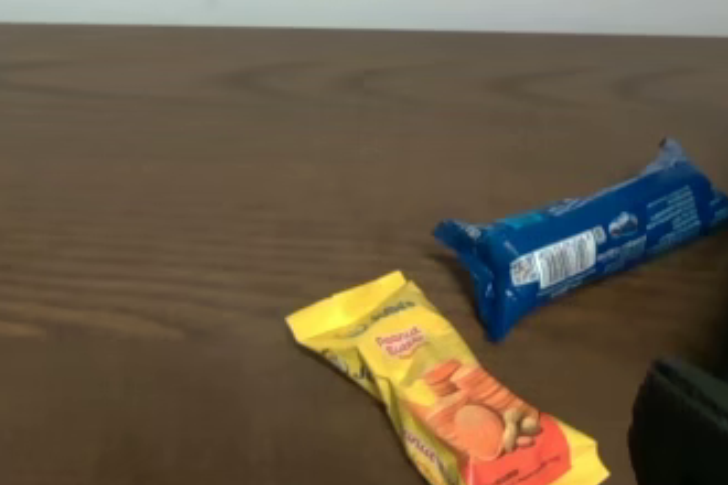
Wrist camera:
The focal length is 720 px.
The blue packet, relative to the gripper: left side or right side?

right

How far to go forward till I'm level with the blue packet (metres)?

0.202

